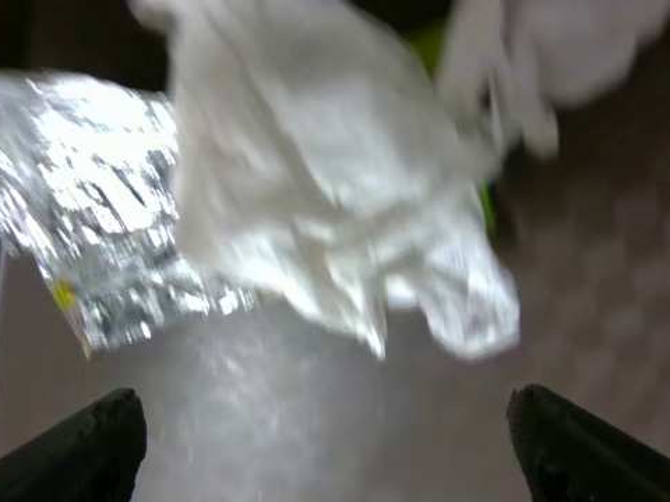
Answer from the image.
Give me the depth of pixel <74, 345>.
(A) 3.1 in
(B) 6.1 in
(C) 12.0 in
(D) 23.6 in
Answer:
(B) 6.1 in
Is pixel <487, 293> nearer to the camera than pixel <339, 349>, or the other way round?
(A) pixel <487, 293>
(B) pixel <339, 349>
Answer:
(A) pixel <487, 293>
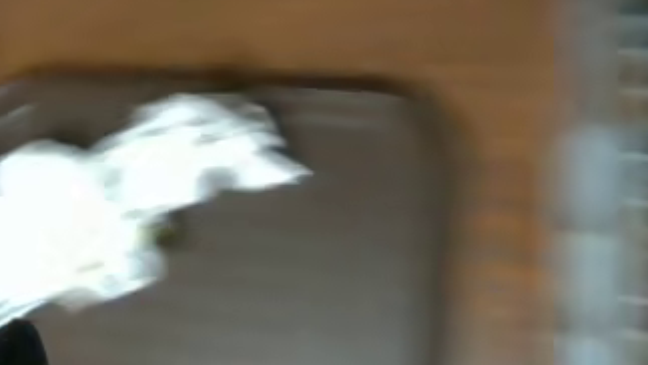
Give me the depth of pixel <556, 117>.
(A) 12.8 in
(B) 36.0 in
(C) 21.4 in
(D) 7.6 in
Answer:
(A) 12.8 in
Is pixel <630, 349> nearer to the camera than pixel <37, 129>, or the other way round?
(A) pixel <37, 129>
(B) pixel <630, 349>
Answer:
(B) pixel <630, 349>
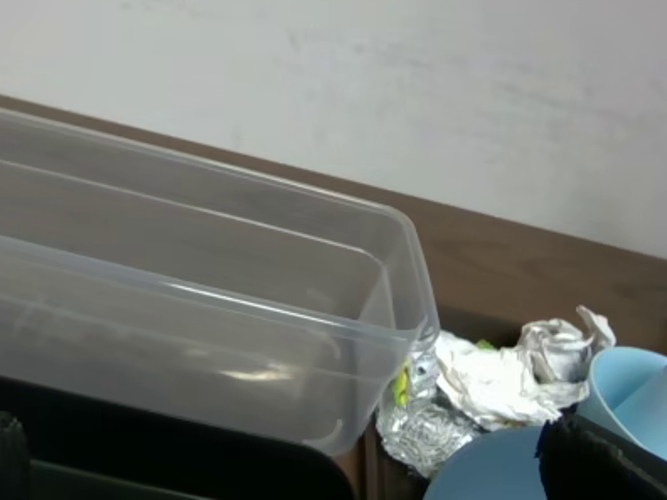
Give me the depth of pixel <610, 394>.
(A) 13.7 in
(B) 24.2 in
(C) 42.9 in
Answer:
(A) 13.7 in
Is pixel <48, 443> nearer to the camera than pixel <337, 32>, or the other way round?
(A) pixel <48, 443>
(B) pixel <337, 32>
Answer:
(A) pixel <48, 443>
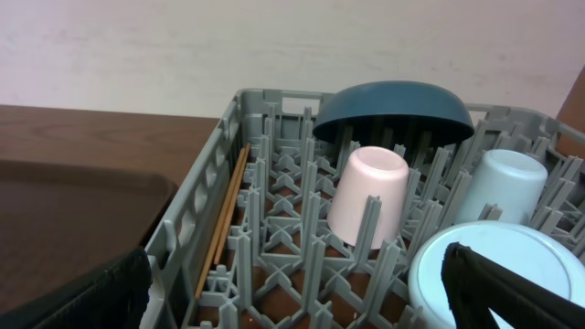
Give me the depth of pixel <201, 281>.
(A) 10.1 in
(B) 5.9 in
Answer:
(A) 10.1 in
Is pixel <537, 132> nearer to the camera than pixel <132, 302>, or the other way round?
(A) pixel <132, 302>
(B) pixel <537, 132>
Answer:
(A) pixel <132, 302>
